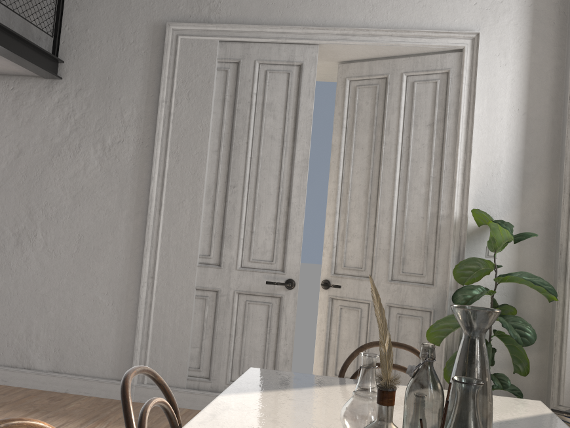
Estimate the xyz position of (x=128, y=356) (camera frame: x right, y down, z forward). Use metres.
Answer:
(-1.20, 1.09, 4.48)

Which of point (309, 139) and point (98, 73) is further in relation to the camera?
point (98, 73)

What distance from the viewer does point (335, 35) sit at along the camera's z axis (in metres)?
4.38

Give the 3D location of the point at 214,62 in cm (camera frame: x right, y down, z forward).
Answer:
(-55, -118, 453)

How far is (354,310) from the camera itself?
4.53 meters

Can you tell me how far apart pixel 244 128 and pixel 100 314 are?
1.82 metres

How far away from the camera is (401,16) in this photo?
431 centimetres

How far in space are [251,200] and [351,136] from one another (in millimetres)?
984

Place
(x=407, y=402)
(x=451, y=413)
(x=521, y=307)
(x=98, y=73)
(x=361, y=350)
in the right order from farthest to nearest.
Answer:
(x=98, y=73) → (x=521, y=307) → (x=361, y=350) → (x=407, y=402) → (x=451, y=413)

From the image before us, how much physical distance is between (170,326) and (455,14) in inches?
124

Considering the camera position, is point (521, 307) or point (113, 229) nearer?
point (521, 307)

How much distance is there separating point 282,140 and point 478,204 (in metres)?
1.53

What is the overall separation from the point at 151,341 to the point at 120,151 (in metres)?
1.49

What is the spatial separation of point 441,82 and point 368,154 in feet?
2.53

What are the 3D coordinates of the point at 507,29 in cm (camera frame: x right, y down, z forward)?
(162, -134, 418)

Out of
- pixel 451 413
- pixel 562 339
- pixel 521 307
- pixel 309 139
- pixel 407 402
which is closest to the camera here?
pixel 451 413

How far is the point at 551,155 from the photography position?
4074 mm

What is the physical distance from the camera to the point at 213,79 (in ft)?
14.8

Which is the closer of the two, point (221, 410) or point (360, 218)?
point (221, 410)

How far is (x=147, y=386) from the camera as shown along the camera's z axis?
4416mm

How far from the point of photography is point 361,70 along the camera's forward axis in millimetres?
4674

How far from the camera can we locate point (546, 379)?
3982 mm

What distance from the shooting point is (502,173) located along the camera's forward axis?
4.12 metres
